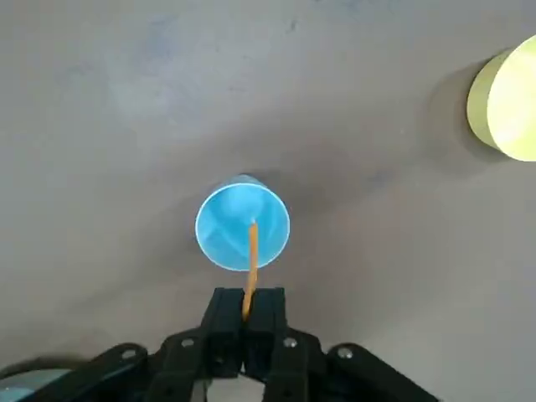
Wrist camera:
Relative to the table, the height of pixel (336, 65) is 0.0 cm.
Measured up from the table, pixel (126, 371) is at 24.9 cm.
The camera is 32.7 cm above the table.
